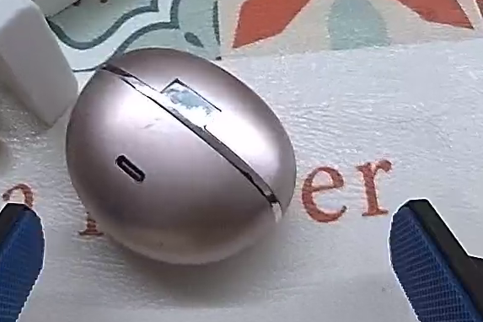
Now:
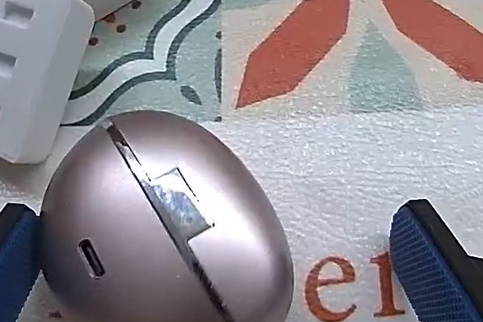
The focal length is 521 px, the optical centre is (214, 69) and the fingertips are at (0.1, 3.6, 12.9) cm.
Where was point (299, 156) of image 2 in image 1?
[289, 85]
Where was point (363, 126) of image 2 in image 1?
[342, 59]
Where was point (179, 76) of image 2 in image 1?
[182, 25]
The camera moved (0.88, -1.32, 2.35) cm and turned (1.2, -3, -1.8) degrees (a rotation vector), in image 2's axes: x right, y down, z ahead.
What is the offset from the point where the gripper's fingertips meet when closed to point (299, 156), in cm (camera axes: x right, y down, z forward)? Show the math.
Same point in image 1: (289, 85)
Lens distortion: small
With the camera's turn undone = (289, 85) rotated by (-1.2, 3, 1.8) degrees = (316, 99)
Disparity in y = 99 − 156 = -57 px
Pixels from centre = 99 − 69 = 30 px
Depth = (focal length × move down − pixels from centre × move ahead) ÷ disparity = (521 × (-1.32) − 30 × 2.35) ÷ (-57) = (-687.72 − 70.5) ÷ (-57) = -758.22 ÷ (-57) = 13.3 cm
Right of the camera = (x − centre x) × depth ÷ focal length = (299 − 214) × 13.3 ÷ 521 = 2.2 cm
Down from the camera = (y − centre y) × depth ÷ focal length = (156 − 69) × 13.3 ÷ 521 = 2.2 cm
Offset = (right, down, depth) − fingertips = (2.2, 2.2, 13.3) − (0.1, 3.6, 12.9) = (2.1, -1.4, 0.4) cm
Would the fingertips close on that exact spot? maybe
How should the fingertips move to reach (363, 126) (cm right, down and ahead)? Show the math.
Same point in image 1: (342, 59)
Lens distortion: small
With the camera's turn undone = (342, 59) rotated by (-1.2, 3, 1.8) degrees = (371, 74)
Disparity in y = 74 − 126 = -52 px
Pixels from centre = 74 − 69 = 5 px
Depth = (focal length × move down − pixels from centre × move ahead) ÷ disparity = (521 × (-1.32) − 5 × 2.35) ÷ (-52) = (-687.72 − 11.75) ÷ (-52) = -699.47 ÷ (-52) = 13.5 cm
Right of the camera = (x − centre x) × depth ÷ focal length = (363 − 214) × 13.5 ÷ 521 = 3.9 cm
Down from the camera = (y − centre y) × depth ÷ focal length = (126 − 69) × 13.5 ÷ 521 = 1.5 cm
Offset = (right, down, depth) − fingertips = (3.9, 1.5, 13.5) − (0.1, 3.6, 12.9) = (3.8, -2.1, 0.6) cm
Would the fingertips close on that exact spot? no
